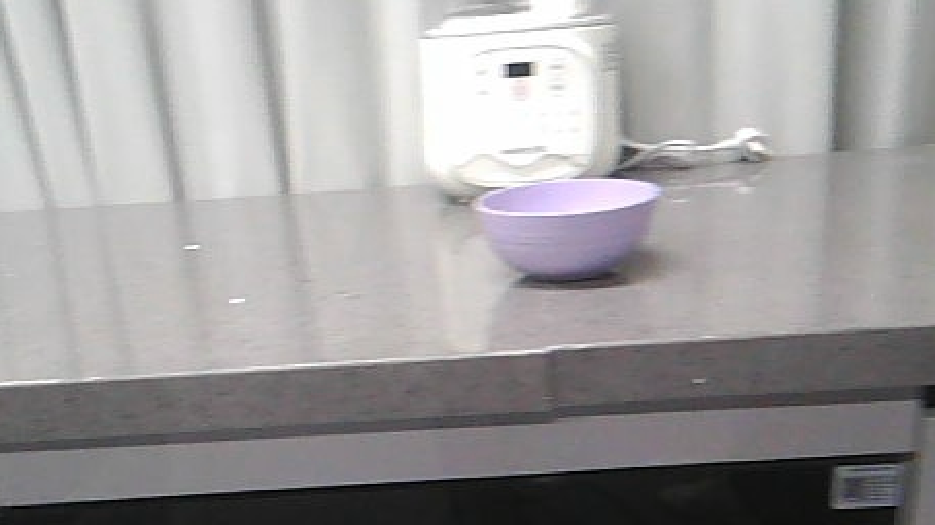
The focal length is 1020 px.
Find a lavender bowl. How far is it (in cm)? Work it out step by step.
Location: (569, 229)
Edges: (485, 229), (645, 229)
Size in the image = 645 - 485 = 160 px
True size ≈ 11.2 cm
Distance = focal length * true size / size in the image = 1020 * 11.2 / 160 = 71.4 cm
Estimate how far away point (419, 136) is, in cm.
117.8
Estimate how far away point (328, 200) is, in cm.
114.1
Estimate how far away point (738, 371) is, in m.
0.60
